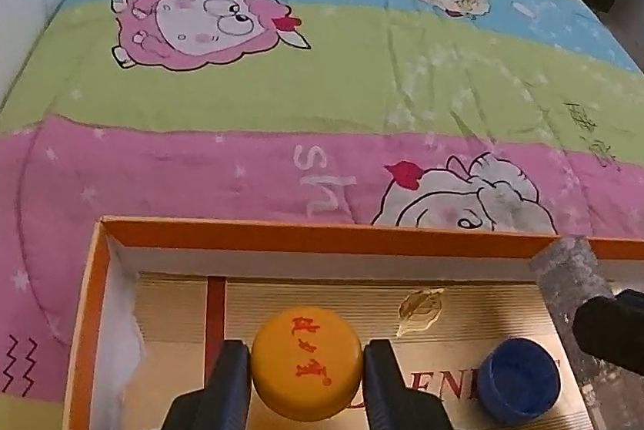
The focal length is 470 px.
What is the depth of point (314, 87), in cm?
23.8
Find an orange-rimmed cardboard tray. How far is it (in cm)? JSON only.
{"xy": [336, 236], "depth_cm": 15.0}
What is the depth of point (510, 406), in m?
0.140
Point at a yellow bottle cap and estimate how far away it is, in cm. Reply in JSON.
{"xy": [305, 362], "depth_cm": 11.5}
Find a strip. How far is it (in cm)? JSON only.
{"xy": [576, 278], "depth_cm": 14.5}
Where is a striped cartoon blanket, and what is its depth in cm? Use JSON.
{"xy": [330, 78], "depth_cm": 24.5}
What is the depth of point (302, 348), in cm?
11.7
